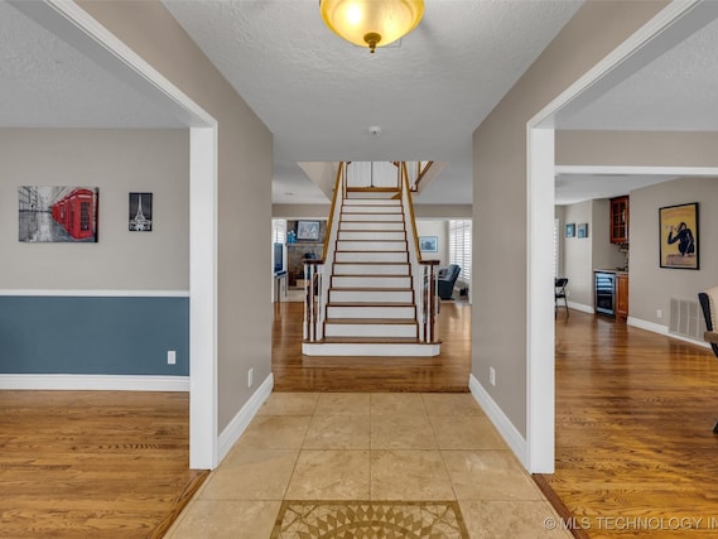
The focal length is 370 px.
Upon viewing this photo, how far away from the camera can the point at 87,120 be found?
304 cm

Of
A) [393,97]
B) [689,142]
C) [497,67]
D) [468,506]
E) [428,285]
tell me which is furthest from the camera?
[428,285]

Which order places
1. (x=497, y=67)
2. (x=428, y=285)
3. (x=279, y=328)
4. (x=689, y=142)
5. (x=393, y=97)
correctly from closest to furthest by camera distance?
(x=497, y=67) < (x=393, y=97) < (x=689, y=142) < (x=428, y=285) < (x=279, y=328)

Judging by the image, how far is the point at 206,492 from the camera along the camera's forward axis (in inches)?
74.9

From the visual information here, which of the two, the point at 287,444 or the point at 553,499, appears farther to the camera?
the point at 287,444

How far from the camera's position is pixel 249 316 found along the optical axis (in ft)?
8.89

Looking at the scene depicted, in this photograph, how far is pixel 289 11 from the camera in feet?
5.49

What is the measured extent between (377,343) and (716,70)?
139 inches

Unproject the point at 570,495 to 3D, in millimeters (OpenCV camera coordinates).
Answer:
(1093, 1162, 1843)

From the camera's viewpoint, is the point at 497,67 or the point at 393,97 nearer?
the point at 497,67

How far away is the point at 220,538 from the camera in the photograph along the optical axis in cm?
160

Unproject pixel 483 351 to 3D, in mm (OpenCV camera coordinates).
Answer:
(1002, 656, 2885)

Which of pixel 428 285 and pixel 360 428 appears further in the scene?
pixel 428 285

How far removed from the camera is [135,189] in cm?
325

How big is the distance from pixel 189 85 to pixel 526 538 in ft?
8.67

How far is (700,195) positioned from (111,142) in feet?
23.0

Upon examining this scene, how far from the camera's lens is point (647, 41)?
122cm

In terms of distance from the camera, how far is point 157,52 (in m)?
1.60

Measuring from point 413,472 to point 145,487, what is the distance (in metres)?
1.43

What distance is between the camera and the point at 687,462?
83.2 inches

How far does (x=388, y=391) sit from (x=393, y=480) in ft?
4.13

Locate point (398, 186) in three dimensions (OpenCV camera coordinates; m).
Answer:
(0.86, -1.81, 7.91)

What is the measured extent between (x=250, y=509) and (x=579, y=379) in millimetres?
3223
